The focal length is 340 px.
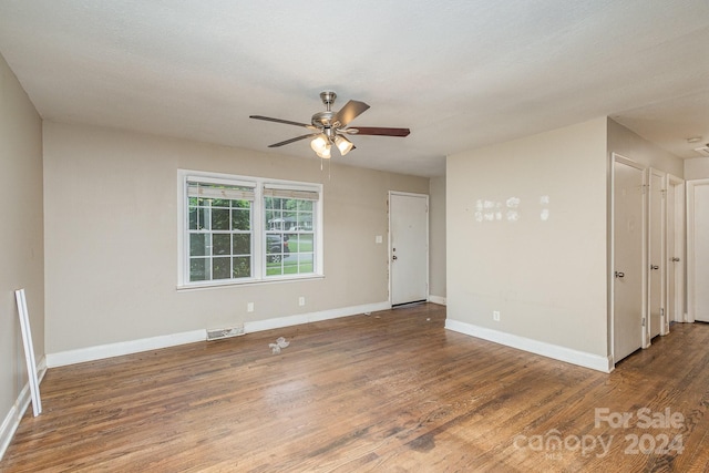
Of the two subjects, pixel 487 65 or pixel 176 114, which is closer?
pixel 487 65

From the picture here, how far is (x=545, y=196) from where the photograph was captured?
3.68 m

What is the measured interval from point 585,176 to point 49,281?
5453 mm

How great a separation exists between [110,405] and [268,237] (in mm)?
2618

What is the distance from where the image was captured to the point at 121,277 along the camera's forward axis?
145 inches

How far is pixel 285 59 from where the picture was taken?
218 centimetres

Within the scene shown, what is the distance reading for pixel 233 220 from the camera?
175 inches

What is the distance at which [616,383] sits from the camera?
9.73 feet

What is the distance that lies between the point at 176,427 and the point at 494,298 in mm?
3567

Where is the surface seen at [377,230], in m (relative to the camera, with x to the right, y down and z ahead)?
(0.40, -0.10, 5.85)

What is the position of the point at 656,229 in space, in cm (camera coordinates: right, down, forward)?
(371, -8, 412)

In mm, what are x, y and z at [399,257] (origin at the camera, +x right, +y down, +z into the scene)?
(823, 386, 6152)

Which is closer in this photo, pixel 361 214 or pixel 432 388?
pixel 432 388

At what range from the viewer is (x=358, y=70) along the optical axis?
2.32 metres

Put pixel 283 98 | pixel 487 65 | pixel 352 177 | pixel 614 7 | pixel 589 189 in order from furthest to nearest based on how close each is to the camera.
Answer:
pixel 352 177
pixel 589 189
pixel 283 98
pixel 487 65
pixel 614 7

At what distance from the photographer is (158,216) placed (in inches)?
154

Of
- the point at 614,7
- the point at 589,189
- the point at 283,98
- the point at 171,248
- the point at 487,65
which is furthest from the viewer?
the point at 171,248

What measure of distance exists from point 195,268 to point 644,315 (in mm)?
5325

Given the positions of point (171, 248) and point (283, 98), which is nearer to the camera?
point (283, 98)

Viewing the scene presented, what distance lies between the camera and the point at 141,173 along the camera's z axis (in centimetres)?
381

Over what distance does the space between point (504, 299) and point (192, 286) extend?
382 cm

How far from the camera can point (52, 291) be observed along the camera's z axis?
3363mm

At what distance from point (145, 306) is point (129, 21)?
9.98 ft
